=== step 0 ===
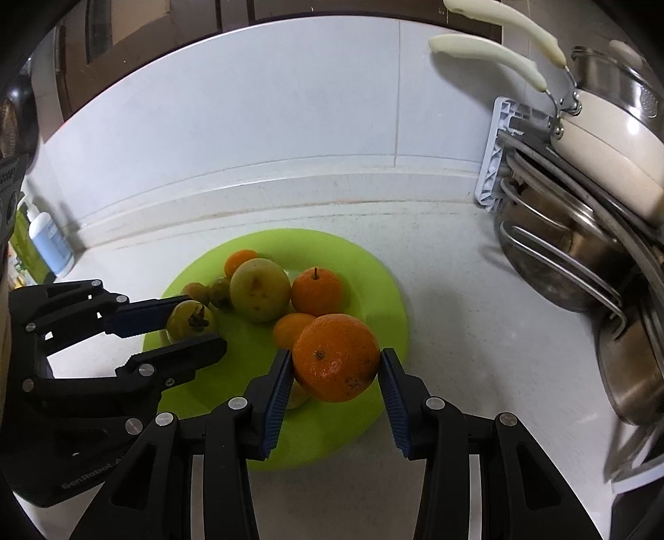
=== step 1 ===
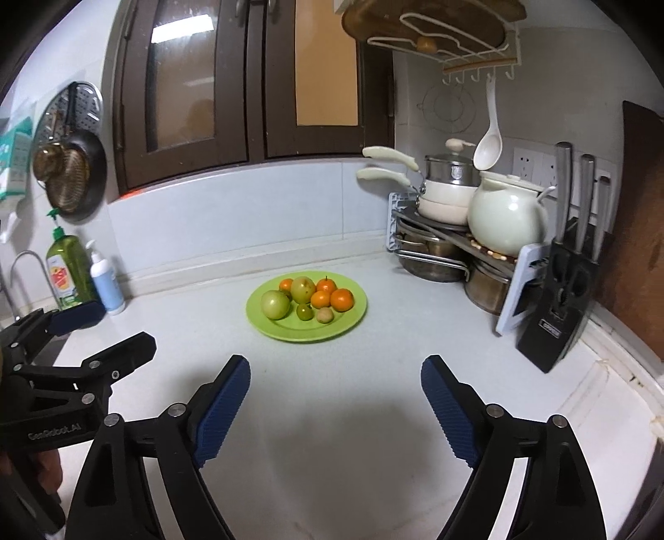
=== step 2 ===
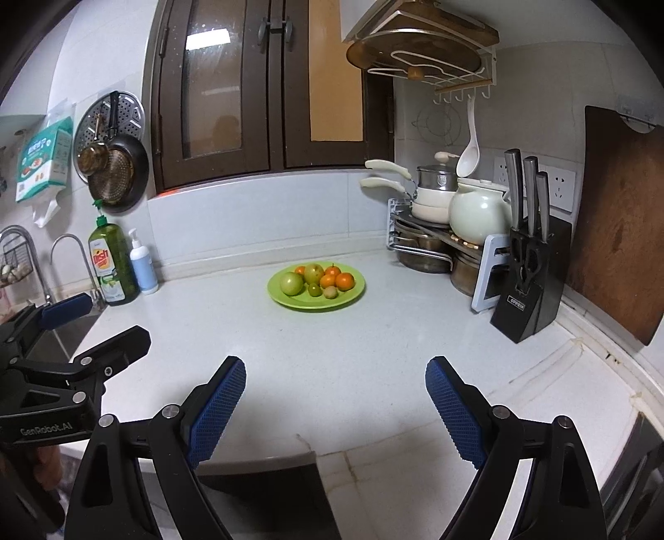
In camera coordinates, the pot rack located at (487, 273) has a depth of 0.423 m.
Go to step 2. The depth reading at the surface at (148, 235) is 0.585 m.
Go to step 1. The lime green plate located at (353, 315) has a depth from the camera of 0.424 m.
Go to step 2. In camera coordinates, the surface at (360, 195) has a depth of 0.725 m.
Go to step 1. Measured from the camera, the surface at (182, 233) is 0.512 m away.
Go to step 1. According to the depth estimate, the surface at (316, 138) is 0.572 m from the camera.
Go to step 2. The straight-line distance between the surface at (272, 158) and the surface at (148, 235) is 0.430 m.
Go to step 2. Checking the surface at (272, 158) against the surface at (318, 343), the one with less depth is the surface at (318, 343).
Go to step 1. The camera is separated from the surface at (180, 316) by 0.448 m.
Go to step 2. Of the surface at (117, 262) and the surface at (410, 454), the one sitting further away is the surface at (117, 262).
